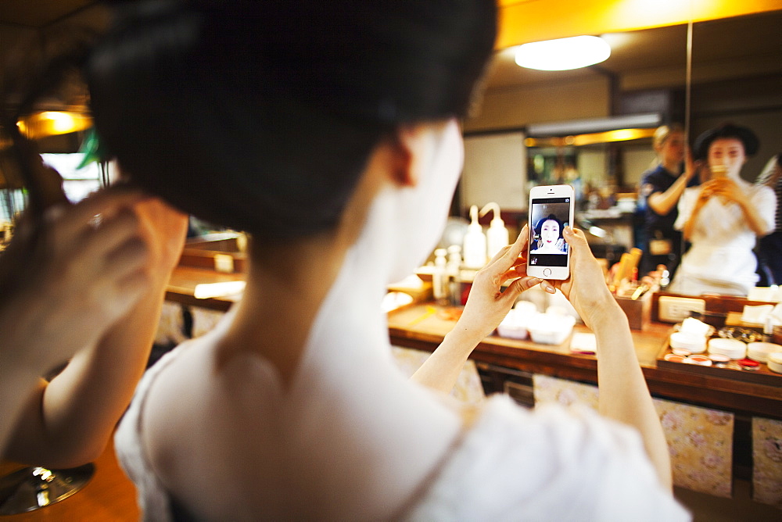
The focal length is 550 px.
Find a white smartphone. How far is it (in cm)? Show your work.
Position in the image: (550, 231)
Edge pixels: (547, 278), (552, 185)
Apparent size = sqrt((552 - 547)^2 + (278 - 185)^2) = 93 px
Physical size ≈ 11.7 cm
Depth = focal length * physical size / apparent size = 550 * 11.7 / 93 = 69.2 cm
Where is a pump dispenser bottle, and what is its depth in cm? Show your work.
Position in the image: (475, 242)
Edge pixels: (474, 205), (475, 268)
Apparent size = sqrt((475 - 474)^2 + (268 - 205)^2) = 63 px
Physical size ≈ 17.3 cm
Depth = focal length * physical size / apparent size = 550 * 17.3 / 63 = 151.0 cm
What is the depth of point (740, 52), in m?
1.241
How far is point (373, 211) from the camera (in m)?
0.451
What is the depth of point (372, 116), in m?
0.421
